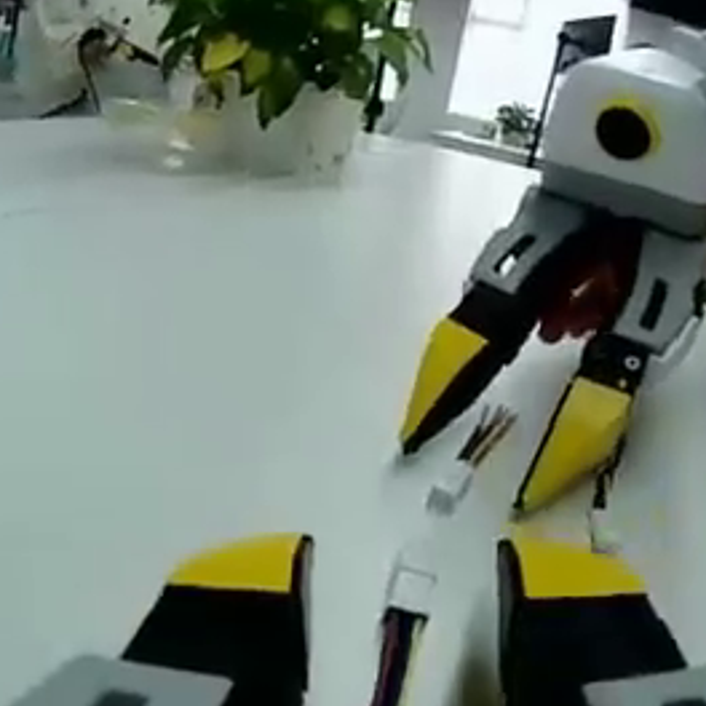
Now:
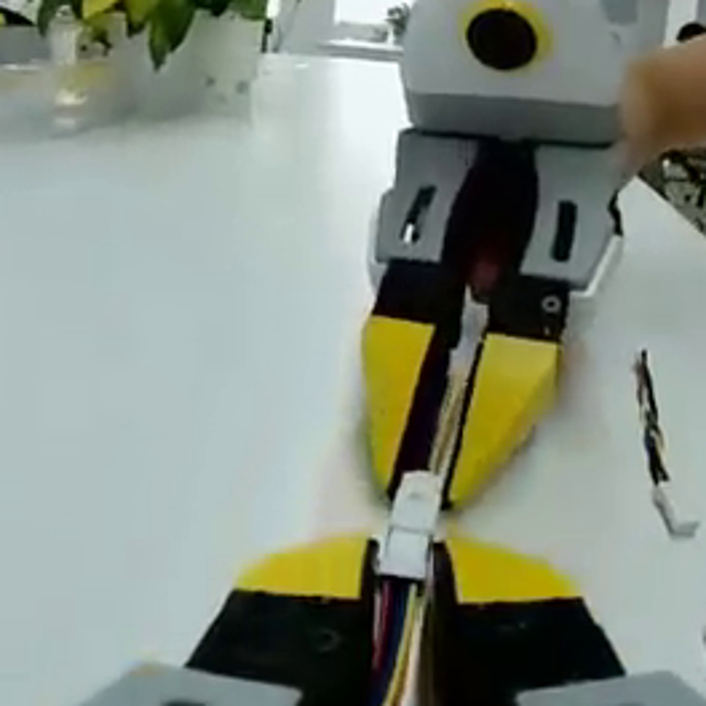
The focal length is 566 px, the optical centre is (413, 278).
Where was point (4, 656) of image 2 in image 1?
[24, 506]
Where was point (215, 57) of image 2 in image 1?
[317, 128]
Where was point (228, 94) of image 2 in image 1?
[324, 164]
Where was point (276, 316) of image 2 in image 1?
[318, 342]
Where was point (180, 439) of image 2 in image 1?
[213, 406]
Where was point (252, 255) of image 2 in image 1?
[312, 295]
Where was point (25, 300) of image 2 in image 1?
[113, 290]
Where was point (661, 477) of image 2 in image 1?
[605, 515]
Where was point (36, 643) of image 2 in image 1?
[53, 504]
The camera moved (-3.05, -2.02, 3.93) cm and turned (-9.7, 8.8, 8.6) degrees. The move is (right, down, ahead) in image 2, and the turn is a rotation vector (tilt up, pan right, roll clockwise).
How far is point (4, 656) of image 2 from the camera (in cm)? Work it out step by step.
In image 1: (24, 506)
Lens distortion: too large to triangulate
Estimated depth: about 7.7 cm
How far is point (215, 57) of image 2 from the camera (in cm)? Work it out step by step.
In image 1: (317, 128)
Lens distortion: too large to triangulate
Estimated depth: about 58.4 cm
